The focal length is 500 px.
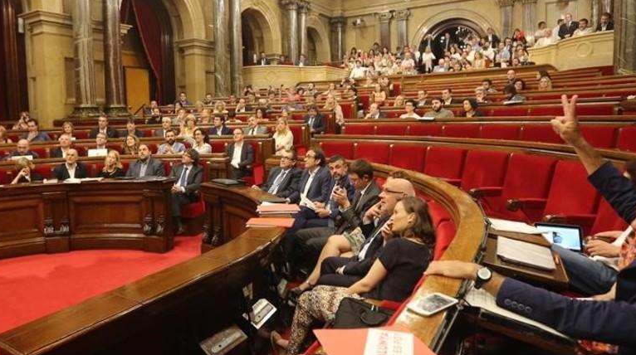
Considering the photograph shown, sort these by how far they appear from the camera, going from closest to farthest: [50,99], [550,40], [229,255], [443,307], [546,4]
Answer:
[443,307]
[229,255]
[50,99]
[550,40]
[546,4]

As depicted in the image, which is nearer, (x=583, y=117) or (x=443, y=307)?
(x=443, y=307)

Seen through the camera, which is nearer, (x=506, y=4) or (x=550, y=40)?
(x=550, y=40)

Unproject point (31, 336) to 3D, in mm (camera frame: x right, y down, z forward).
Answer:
(-879, 490, 1459)

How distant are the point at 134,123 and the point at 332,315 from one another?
26.4ft

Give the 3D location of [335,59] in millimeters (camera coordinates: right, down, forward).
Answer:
(631, -4800, 20482)

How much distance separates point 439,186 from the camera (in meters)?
3.01

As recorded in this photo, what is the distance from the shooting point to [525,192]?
143 inches

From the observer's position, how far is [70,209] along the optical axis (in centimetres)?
454

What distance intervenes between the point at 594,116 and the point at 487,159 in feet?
3.61

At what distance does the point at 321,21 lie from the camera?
19.7 m

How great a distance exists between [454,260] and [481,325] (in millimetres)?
264

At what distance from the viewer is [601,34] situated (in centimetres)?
1070

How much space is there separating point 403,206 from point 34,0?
9.64m

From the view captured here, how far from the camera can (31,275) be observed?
3827mm

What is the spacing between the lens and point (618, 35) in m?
8.81

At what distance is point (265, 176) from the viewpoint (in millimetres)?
5667

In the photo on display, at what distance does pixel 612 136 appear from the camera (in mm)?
4137

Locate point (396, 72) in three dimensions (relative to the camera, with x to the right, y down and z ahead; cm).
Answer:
(218, -300, 1461)

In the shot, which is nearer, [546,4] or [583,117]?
[583,117]

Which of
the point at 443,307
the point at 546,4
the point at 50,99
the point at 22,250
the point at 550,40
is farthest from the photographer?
the point at 546,4

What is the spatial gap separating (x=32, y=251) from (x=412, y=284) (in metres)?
3.77

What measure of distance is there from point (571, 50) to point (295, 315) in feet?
35.8
